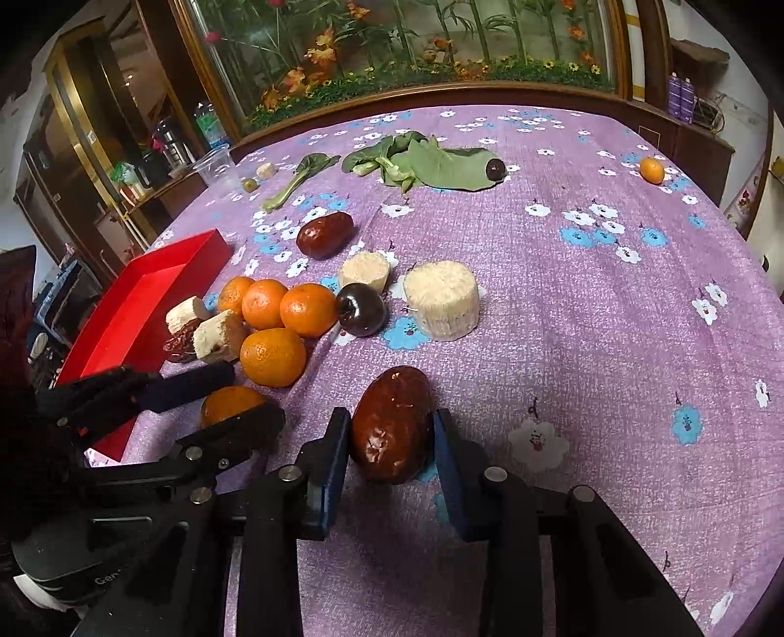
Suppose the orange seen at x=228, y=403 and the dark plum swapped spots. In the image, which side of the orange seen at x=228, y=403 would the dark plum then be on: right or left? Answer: left
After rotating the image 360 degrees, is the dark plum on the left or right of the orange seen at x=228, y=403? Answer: right
